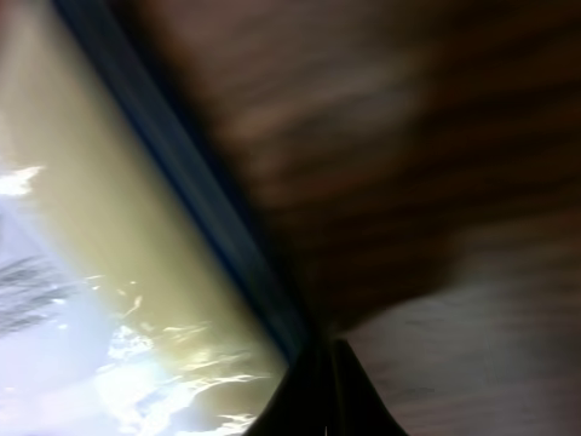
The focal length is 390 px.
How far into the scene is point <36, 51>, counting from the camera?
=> about 9.3 cm
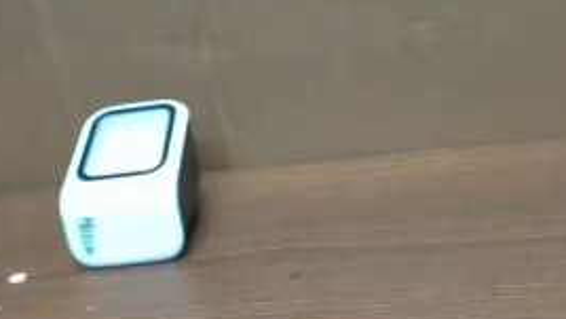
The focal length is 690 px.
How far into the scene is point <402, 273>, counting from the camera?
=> about 45.1 cm
